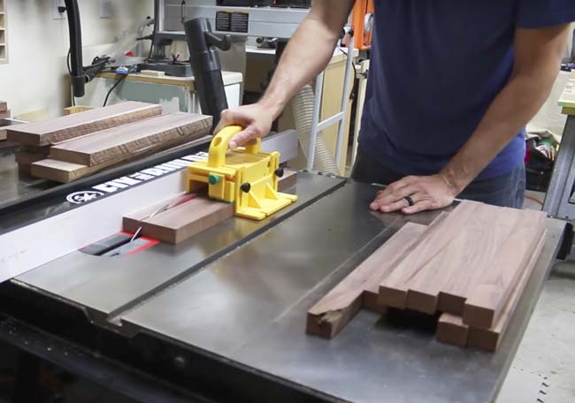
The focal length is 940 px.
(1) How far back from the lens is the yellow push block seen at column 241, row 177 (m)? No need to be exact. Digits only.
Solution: 1.8
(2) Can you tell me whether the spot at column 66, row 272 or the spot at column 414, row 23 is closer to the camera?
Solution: spot at column 66, row 272
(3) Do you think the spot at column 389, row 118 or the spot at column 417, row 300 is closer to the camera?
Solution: spot at column 417, row 300
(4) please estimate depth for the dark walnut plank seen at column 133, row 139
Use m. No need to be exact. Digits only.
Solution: 1.9
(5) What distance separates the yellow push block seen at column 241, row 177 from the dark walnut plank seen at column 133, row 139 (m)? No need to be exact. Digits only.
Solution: 0.3
